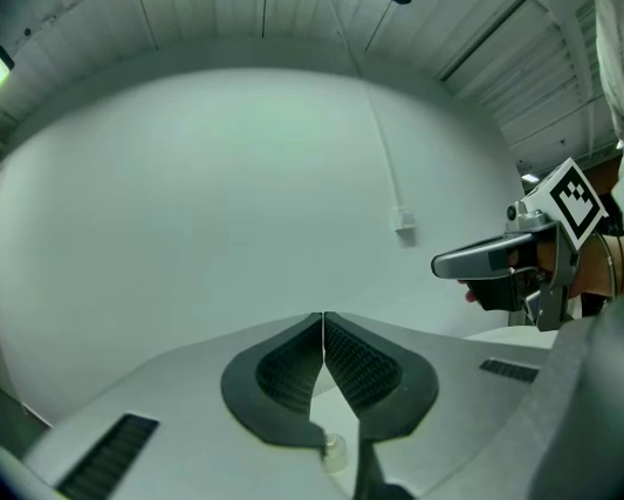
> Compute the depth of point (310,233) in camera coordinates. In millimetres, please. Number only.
583
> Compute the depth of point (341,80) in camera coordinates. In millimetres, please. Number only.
649
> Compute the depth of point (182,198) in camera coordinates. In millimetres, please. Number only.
500
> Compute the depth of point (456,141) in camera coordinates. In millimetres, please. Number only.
790
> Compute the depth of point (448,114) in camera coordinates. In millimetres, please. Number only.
809
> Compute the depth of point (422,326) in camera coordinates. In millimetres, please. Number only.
651
